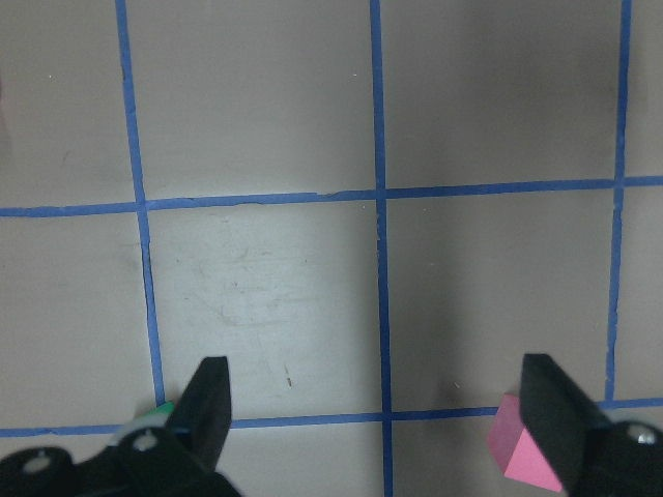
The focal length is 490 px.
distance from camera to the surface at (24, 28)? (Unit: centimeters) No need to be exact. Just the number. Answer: 45
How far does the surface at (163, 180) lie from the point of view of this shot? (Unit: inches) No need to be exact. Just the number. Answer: 19
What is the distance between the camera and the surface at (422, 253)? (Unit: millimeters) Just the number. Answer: 493
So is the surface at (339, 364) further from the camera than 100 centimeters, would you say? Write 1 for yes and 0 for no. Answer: 0
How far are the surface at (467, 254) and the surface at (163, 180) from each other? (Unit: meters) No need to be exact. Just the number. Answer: 0.31
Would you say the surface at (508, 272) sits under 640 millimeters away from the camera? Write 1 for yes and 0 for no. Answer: 1
